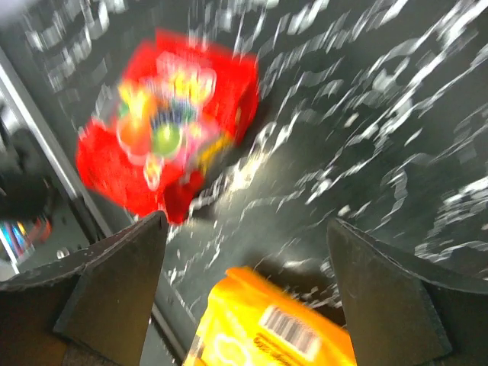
- What forward distance along the approach axis separates the fingertips from the red candy bag near x=181, y=104? A rough figure will do. Tell me briefly.
- Estimated 16 cm.
- Looking down from my wrist, is the red candy bag near x=181, y=104 off to my left? Yes or no?
- yes
